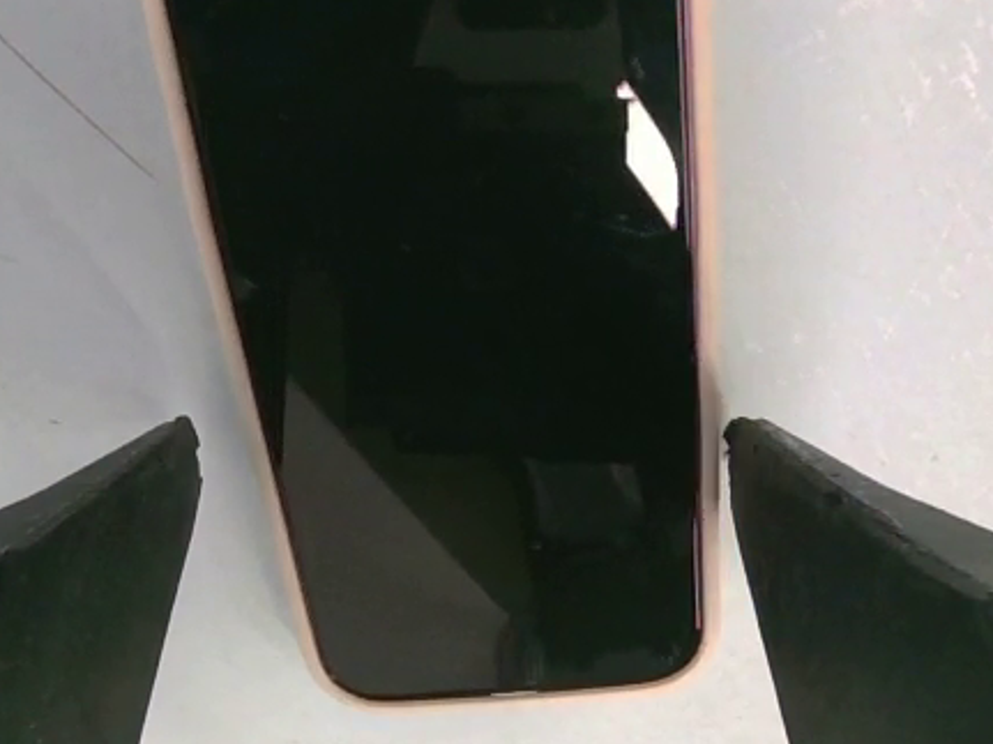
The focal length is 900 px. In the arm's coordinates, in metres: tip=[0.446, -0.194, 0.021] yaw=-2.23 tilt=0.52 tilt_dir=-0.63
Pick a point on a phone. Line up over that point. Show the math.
Phone: at (429, 3)
Where the gripper would land: (459, 439)
Error right in the image ≈ -0.002 m
Error up in the image ≈ 0.068 m
Image right, in the arm's axes = (cos(yaw), sin(yaw)) = (cos(-2.23), sin(-2.23)) = (-0.612, -0.790)
Image up, in the arm's axes = (-sin(yaw), cos(yaw)) = (0.790, -0.612)
Move = error right * image right + error up * image up = -0.002 * (-0.612, -0.790) + 0.068 * (0.790, -0.612) = (0.055, -0.040) m
Goal = tip + move = (0.446, -0.194) + (0.055, -0.040) = (0.501, -0.234) m
Distance to move = sqrt(0.055^2 + (-0.040)^2) = 0.068 m
Lined up to begin with (within 0.02 m)? 0.068 >= 0.02, so no
